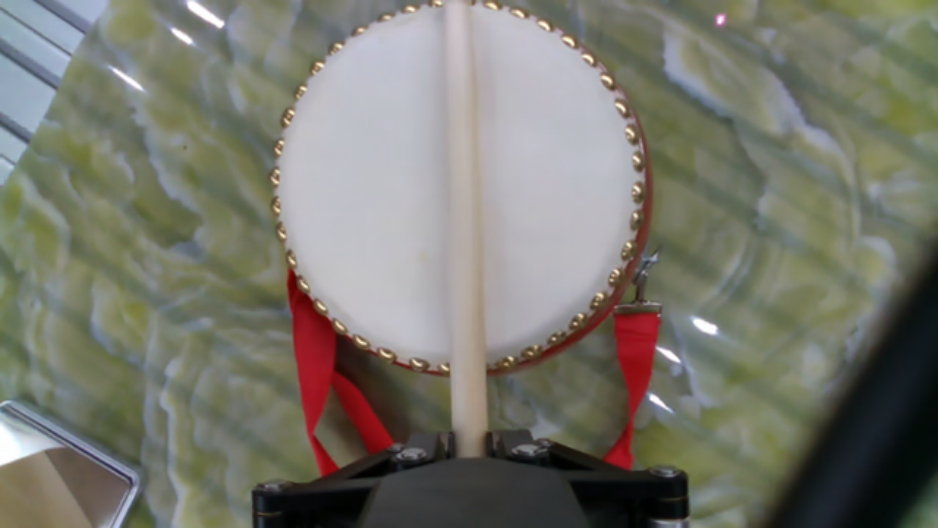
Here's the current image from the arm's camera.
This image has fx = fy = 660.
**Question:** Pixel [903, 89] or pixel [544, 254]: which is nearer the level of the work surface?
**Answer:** pixel [903, 89]

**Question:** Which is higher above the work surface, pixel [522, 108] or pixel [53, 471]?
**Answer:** pixel [522, 108]

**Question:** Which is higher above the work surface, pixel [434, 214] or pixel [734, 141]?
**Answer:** pixel [434, 214]

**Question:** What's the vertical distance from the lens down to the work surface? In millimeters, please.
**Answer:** 393 mm

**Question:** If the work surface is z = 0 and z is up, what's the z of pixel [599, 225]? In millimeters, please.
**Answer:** 108 mm

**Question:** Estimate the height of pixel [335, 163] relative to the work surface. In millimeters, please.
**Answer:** 109 mm

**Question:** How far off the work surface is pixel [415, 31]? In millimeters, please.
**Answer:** 110 mm

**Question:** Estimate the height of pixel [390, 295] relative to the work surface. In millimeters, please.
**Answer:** 110 mm

